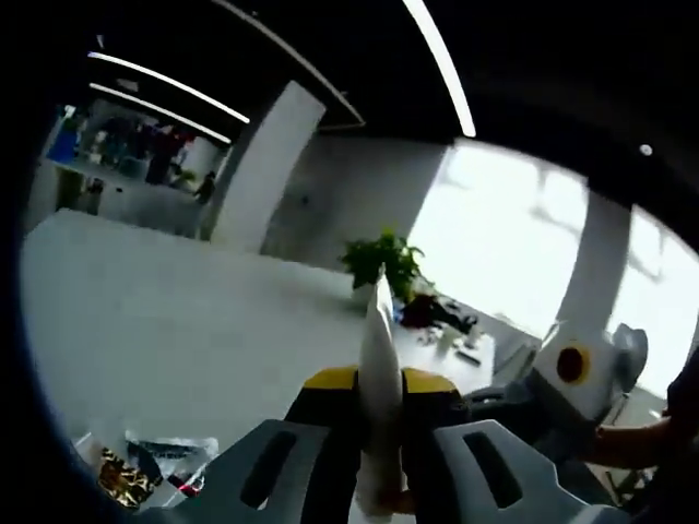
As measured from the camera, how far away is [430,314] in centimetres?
116.2

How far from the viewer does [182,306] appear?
36.4cm

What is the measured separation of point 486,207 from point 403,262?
159.0 centimetres

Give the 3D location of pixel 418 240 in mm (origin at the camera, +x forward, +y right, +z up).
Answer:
(2330, 469, 283)

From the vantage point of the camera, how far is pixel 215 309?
1.418ft

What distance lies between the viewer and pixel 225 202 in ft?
6.843

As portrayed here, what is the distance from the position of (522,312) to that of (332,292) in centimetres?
171.4

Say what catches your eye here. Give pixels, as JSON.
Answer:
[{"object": "worktop", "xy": [164, 328]}]

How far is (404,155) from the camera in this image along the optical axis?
246.2 cm

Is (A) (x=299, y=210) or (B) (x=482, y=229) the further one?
(A) (x=299, y=210)

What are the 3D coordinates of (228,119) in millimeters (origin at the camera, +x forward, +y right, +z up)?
(3265, -2907, 3000)

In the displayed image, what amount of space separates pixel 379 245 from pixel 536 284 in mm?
1661

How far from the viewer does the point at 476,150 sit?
2125 mm

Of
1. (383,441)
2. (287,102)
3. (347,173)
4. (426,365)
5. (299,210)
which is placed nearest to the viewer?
(383,441)

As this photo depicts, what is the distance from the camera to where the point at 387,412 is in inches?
3.08

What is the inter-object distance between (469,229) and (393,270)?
1.500m

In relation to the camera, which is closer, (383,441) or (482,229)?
(383,441)

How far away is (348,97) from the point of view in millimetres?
2305
